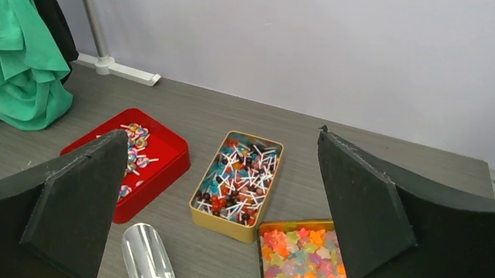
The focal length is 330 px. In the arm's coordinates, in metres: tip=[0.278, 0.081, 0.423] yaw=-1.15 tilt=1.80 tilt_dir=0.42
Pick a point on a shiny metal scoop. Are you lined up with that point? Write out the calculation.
Shiny metal scoop: pixel (150, 271)
Where the gripper would land if lowered vertically: below the picture
Error right in the picture ≈ -0.111 m
Error up in the picture ≈ 0.111 m
Picture right, in the arm's axes = (cos(yaw), sin(yaw)) = (cos(-1.15), sin(-1.15)) = (0.408, -0.913)
Picture up, in the arm's axes = (-sin(yaw), cos(yaw)) = (0.913, 0.408)
Move = error right × picture right + error up × picture up = -0.111 × (0.408, -0.913) + 0.111 × (0.913, 0.408) = (0.056, 0.147) m
Goal = tip + move = (0.278, 0.081) + (0.056, 0.147) = (0.334, 0.228) m
Length of the move = √(0.056² + 0.147²) = 0.157 m
Lined up (within 0.02 m)? 0.157 ≥ 0.02, so no
